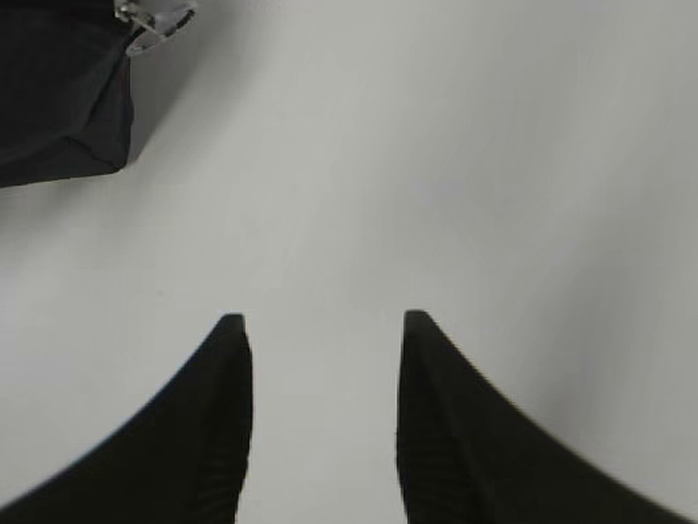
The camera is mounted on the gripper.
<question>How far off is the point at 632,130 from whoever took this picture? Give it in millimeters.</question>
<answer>~366 millimeters</answer>
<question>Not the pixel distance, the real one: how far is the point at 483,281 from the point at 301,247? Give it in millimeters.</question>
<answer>~104 millimeters</answer>
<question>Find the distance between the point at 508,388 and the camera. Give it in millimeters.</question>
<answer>~382 millimeters</answer>
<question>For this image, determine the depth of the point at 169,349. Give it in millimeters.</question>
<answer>~350 millimeters</answer>
